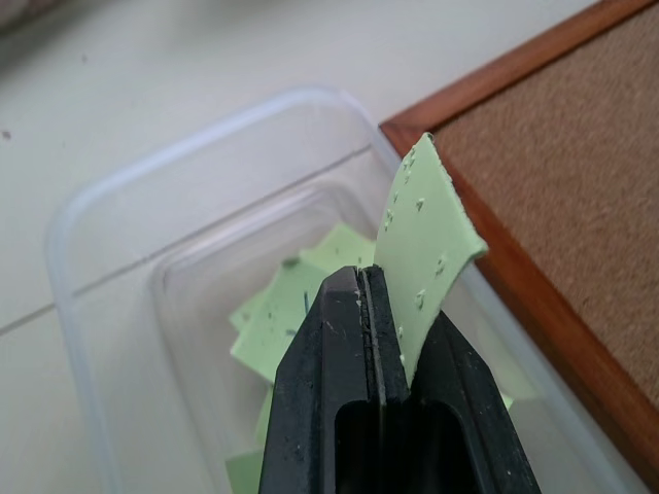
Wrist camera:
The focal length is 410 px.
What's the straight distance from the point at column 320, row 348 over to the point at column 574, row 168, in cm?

20.9

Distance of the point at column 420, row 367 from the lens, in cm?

6.4

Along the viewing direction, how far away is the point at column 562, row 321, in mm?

187

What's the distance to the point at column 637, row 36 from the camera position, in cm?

24.6

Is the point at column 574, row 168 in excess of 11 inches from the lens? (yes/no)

no

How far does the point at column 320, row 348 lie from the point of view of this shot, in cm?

6.7

